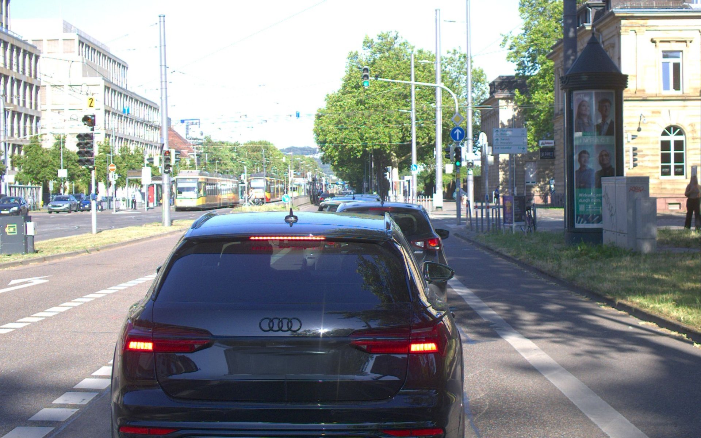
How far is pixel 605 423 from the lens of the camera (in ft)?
27.8

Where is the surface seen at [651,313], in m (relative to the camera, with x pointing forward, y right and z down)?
(15.85, 3.84, 1.24)

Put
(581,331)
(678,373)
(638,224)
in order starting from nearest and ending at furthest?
(678,373) → (581,331) → (638,224)

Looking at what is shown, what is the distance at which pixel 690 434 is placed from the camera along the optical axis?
8.09 m

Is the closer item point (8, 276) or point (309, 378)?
point (309, 378)

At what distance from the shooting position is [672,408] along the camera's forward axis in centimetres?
915

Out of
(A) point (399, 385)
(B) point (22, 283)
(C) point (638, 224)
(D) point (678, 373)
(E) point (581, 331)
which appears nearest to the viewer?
(A) point (399, 385)

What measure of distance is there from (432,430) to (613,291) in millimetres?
13457

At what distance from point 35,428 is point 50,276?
574 inches

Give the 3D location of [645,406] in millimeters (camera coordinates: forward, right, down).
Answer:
(9191, 2185, 1404)

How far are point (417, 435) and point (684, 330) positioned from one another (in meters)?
9.08

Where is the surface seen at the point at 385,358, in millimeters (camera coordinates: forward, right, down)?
(6017, 180, 687)

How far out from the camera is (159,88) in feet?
168

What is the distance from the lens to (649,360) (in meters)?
11.9

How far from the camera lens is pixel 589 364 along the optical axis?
1168cm

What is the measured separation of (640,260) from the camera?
2403cm

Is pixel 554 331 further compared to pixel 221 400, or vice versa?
pixel 554 331

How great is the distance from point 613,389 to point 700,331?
3967 mm

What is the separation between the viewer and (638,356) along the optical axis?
480 inches

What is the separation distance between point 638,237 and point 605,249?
762mm

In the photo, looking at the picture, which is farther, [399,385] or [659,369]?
[659,369]

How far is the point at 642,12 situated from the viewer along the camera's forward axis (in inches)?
2516

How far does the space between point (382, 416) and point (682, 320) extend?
9511 millimetres
